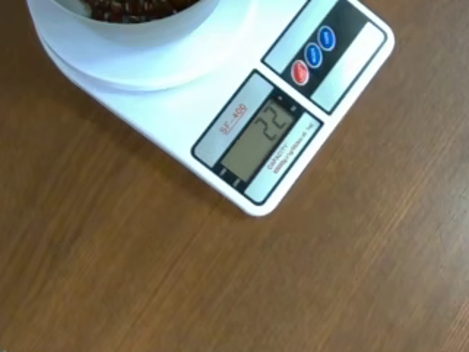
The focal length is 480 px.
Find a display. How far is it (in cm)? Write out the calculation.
Pixel: (263, 133)
Edges: (233, 171), (283, 108)
Apparent span = √((283 - 233)² + (171 - 108)²) = 80 px
Actual span ≈ 5.1 cm
Depth = focal length × actual span / apparent span = 480 × 5.1 / 80 = 30.6 cm
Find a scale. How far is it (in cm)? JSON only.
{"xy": [238, 94], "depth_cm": 29.5}
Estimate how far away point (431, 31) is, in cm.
32.4
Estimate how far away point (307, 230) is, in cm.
30.6
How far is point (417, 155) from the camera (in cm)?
31.2
